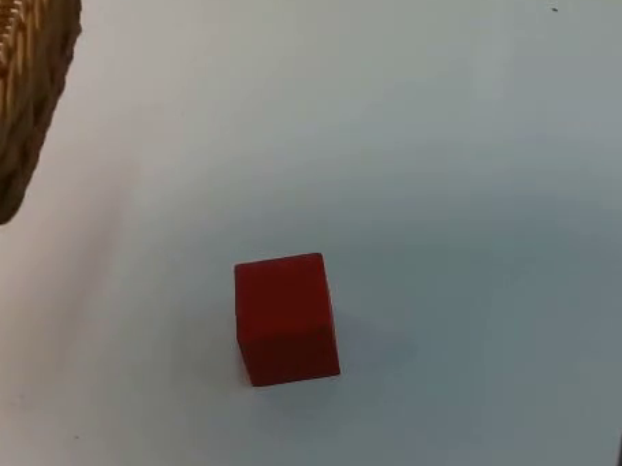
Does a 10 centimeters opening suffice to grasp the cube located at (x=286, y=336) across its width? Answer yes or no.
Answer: Yes
